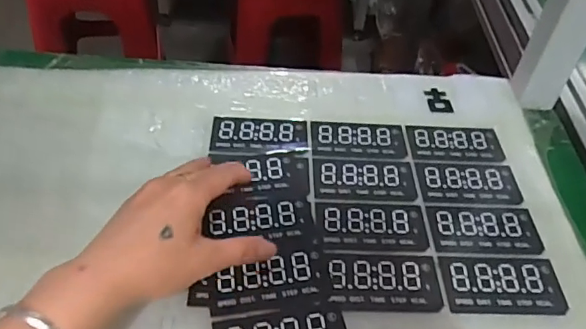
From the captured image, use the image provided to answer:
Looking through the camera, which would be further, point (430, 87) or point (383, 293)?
point (430, 87)

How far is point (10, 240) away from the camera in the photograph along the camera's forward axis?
0.407 metres

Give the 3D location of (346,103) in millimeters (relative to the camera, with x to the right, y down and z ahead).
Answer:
(57, -65, 546)

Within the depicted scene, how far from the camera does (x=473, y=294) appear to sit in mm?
389

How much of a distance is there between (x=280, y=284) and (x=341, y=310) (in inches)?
1.93

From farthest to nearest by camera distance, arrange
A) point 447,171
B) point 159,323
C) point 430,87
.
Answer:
point 430,87 > point 447,171 > point 159,323

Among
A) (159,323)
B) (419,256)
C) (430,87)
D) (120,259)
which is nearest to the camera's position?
(120,259)

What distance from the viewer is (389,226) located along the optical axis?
1.407ft

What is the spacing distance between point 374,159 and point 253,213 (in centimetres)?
13.1

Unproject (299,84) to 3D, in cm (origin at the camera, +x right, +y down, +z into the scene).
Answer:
(0.8, -8.6, 55.8)

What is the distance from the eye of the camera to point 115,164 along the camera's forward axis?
1.493ft

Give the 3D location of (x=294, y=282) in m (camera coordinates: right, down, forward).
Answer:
(0.001, 0.088, 0.385)

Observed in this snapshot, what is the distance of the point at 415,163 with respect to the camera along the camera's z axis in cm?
48.4

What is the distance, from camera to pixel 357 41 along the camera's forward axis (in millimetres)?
2052

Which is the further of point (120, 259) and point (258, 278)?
point (258, 278)

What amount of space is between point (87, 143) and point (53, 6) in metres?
1.116

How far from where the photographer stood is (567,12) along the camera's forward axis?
0.486m

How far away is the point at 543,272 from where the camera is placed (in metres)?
0.406

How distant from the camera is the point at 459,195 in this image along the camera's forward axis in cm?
45.9

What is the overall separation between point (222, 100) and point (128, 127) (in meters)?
0.096

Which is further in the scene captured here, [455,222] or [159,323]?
[455,222]

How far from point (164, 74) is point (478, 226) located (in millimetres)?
346
